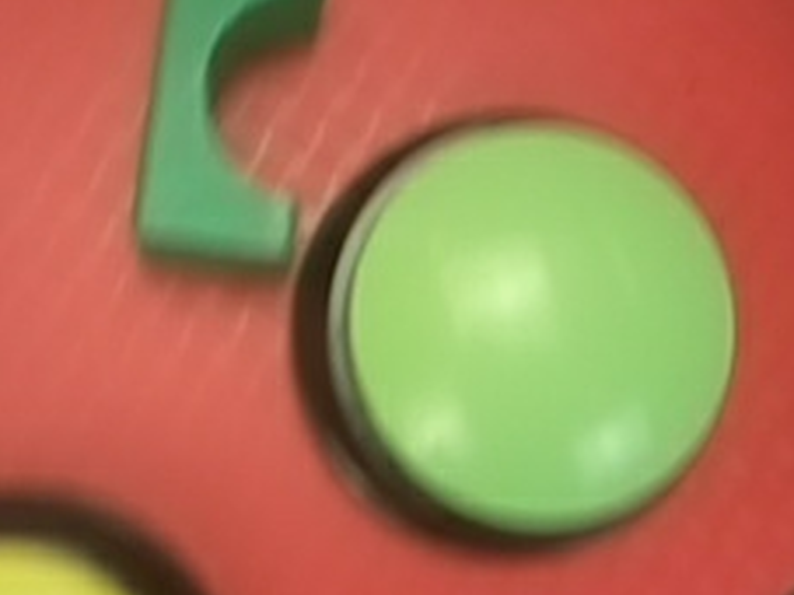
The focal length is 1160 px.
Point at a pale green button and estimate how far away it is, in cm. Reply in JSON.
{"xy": [533, 285], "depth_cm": 20.7}
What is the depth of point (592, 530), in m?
0.217
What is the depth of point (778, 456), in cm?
24.4
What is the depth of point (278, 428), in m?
0.237
